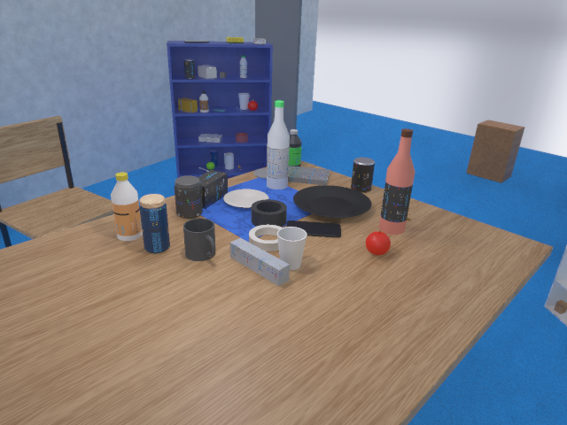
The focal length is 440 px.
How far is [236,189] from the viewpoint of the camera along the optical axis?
1.49m

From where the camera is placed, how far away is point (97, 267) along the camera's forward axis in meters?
1.07

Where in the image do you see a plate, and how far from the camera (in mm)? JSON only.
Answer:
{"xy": [244, 197], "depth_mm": 1462}

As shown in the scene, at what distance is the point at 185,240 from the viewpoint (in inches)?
43.39

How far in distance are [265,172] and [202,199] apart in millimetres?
380

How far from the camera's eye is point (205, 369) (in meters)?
0.79

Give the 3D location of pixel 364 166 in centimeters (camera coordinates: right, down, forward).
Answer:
(27.8, -15.7, 149.8)

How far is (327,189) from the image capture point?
1.52 metres

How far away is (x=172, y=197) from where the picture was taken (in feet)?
4.78

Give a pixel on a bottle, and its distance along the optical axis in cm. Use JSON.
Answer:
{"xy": [294, 149], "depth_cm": 170.4}

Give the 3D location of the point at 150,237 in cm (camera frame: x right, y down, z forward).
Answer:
(-34.0, 6.4, 111.2)

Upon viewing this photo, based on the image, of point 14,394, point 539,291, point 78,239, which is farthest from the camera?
point 539,291

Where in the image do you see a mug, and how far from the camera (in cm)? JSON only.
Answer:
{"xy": [199, 241], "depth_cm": 108.7}

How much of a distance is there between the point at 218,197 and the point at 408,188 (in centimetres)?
60.7

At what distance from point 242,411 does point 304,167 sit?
1.12m

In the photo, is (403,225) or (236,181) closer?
(403,225)

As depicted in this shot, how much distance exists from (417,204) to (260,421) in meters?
0.98

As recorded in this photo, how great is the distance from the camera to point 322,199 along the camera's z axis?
1.47m

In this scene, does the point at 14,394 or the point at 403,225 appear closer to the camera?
the point at 14,394

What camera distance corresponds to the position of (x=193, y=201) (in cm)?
129.7
